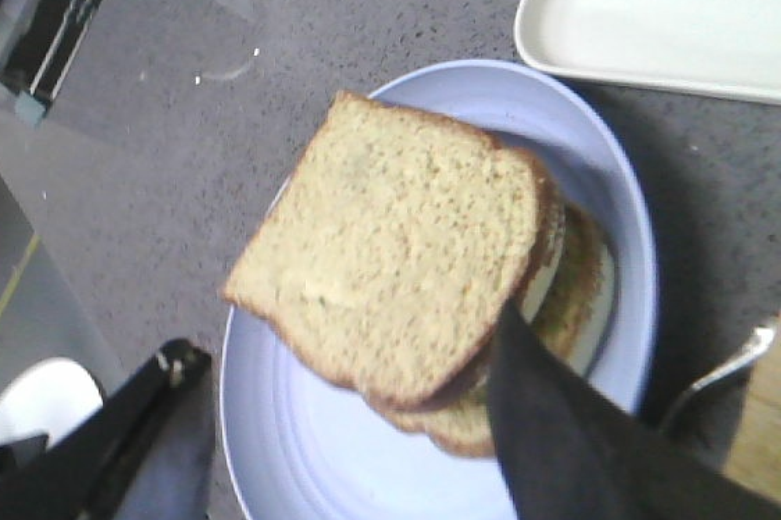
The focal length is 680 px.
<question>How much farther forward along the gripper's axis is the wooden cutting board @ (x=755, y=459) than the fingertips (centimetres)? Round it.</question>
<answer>Only counting the approach direction, the wooden cutting board @ (x=755, y=459) is forward of the fingertip plane by 5 centimetres.</answer>
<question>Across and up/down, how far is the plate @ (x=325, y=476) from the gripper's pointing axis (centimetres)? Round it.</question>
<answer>The sideways and vertical offset from the gripper's axis to the plate @ (x=325, y=476) is 1 centimetre left and 15 centimetres down.</answer>
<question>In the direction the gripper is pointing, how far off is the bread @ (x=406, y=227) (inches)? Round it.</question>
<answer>The approach-axis offset between the TCP and the bread @ (x=406, y=227) is 5 inches.</answer>
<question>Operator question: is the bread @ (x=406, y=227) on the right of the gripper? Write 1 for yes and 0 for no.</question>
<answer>1</answer>
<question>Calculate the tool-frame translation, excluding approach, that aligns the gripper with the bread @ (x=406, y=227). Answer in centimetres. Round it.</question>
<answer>The sideways and vertical offset from the gripper's axis to the bread @ (x=406, y=227) is 2 centimetres right and 3 centimetres down.</answer>
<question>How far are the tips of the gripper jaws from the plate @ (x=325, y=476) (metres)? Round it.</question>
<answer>The plate @ (x=325, y=476) is located 0.21 metres from the end effector's fingertips.</answer>
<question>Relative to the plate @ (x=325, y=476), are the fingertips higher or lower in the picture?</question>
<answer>The fingertips are higher in the picture.</answer>
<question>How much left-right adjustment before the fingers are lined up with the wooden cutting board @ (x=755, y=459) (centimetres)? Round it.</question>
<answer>The lateral offset of the wooden cutting board @ (x=755, y=459) from the gripper fingertips is 11 centimetres right.</answer>
